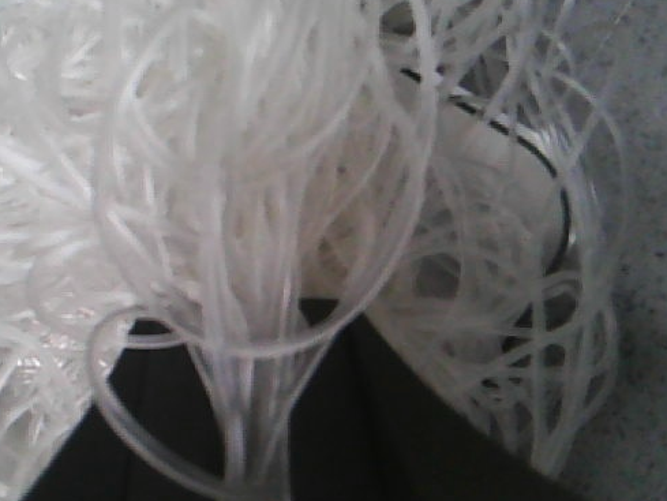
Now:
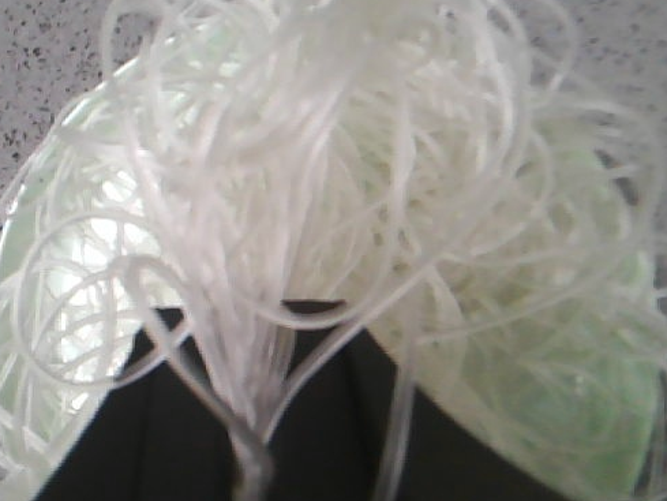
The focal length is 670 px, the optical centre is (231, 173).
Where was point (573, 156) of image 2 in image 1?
out of view
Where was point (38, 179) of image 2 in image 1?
out of view
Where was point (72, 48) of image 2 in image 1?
out of view
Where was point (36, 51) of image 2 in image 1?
out of view
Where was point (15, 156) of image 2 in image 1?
out of view
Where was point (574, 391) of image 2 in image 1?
out of view
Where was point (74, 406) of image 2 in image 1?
out of view
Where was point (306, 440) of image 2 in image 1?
on the gripper
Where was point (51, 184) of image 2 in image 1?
out of view
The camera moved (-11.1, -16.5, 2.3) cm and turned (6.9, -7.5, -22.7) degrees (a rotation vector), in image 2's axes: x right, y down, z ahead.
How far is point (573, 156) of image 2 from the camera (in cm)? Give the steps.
Match in image 1: out of view, so can't triangulate
Depth ≈ 19.5 cm
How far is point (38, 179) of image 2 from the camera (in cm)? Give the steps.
Match in image 1: out of view, so can't triangulate
Depth ≈ 20.7 cm
